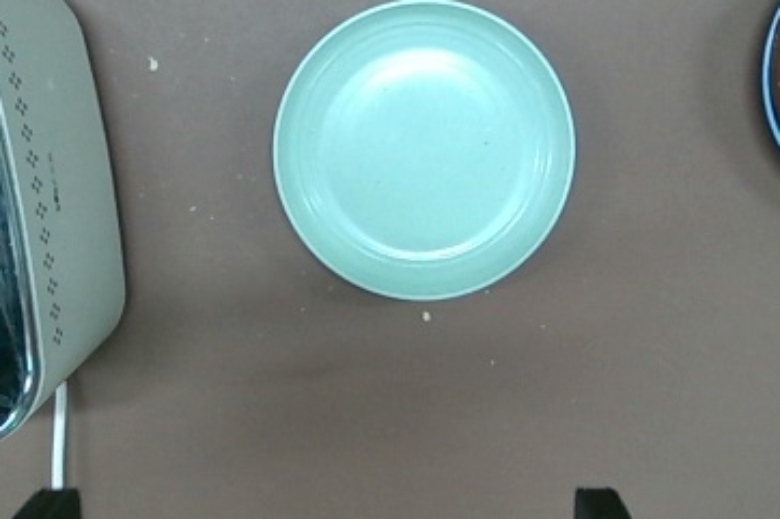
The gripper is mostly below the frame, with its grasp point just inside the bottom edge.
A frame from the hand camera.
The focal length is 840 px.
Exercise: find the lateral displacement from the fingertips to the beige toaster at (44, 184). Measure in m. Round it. 0.17 metres to the left, roughly.
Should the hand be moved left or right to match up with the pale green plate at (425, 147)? Right, judging by the image.
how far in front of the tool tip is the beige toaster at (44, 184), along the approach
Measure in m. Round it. Estimated 0.27 metres.
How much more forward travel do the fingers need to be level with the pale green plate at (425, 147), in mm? Estimated 408 millimetres.
